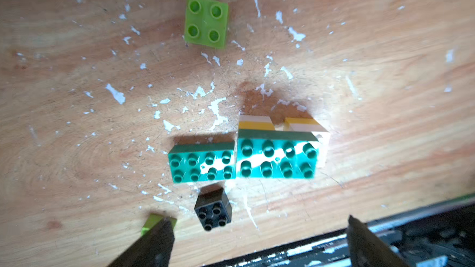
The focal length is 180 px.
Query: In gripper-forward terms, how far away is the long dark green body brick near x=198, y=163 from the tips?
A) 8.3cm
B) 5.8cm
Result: A
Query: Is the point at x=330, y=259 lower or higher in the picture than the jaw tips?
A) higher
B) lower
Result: B
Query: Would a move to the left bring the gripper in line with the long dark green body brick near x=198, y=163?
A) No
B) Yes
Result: B
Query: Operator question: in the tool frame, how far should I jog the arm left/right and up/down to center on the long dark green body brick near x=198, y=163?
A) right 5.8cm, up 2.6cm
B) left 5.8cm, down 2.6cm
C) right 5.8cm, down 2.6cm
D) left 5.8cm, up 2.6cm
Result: B
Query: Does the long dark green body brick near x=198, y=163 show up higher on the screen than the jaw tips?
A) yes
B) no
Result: A
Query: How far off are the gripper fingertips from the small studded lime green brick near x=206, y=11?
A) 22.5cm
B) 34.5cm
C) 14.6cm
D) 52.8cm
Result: C
